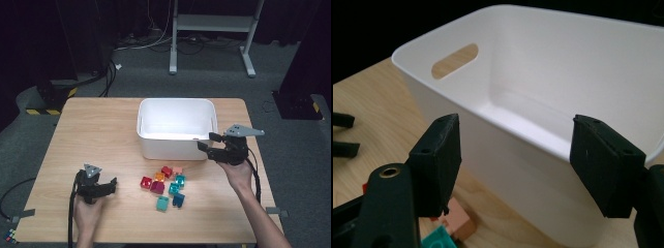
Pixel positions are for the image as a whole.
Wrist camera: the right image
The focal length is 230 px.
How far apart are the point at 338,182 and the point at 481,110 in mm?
230

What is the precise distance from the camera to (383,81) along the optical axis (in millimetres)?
503

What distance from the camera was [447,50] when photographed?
0.964 ft

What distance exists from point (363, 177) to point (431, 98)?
0.200 metres

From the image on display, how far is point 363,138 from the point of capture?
0.371 metres

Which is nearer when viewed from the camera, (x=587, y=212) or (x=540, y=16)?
(x=587, y=212)

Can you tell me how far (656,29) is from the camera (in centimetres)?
20.6

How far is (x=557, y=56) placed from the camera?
0.968 ft

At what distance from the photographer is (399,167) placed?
0.068m

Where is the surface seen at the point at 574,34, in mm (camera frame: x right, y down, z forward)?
(89, -105, 264)

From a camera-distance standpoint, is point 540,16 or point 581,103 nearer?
point 540,16

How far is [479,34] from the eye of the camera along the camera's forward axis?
31.9 centimetres

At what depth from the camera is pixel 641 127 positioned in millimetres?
261

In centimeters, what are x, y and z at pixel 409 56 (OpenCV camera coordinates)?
(-10.2, -7.7, 25.5)

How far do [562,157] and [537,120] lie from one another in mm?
246

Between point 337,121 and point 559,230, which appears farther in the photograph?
point 337,121

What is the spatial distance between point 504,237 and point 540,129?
0.158 m

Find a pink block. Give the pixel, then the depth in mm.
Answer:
(457, 219), 219 mm
